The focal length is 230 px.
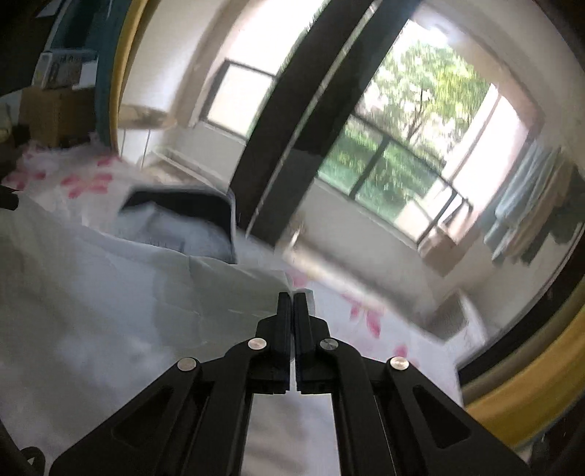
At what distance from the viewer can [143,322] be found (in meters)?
0.170

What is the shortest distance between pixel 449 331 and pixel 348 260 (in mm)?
1083

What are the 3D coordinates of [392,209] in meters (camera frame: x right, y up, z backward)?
(0.814, 0.294, -1.726)

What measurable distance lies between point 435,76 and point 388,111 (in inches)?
20.93

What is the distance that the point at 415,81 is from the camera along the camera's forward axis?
3.769 ft

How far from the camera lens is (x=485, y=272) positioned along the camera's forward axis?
4.788 ft

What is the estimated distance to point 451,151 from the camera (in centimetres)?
134.7

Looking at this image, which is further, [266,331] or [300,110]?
[300,110]

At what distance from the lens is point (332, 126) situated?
31.3 cm

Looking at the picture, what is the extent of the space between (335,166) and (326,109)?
146.2 centimetres

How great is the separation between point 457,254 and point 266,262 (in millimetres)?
1818

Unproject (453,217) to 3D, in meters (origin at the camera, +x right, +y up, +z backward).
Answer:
(1.379, 0.237, -1.581)

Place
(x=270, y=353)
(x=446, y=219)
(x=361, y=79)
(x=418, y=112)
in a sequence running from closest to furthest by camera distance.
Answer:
(x=270, y=353), (x=361, y=79), (x=418, y=112), (x=446, y=219)

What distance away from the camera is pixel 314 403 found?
19.4cm

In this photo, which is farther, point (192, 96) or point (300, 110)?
point (192, 96)

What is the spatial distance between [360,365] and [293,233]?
1544mm

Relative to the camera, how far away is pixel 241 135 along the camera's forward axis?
5.516 ft

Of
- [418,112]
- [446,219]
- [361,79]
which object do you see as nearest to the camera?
[361,79]

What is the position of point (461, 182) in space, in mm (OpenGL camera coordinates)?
(1377, 516, -1420)

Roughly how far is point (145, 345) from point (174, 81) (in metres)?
1.874

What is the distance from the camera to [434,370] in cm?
29.9

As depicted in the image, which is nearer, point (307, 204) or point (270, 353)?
point (270, 353)

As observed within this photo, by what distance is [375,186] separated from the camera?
1661mm
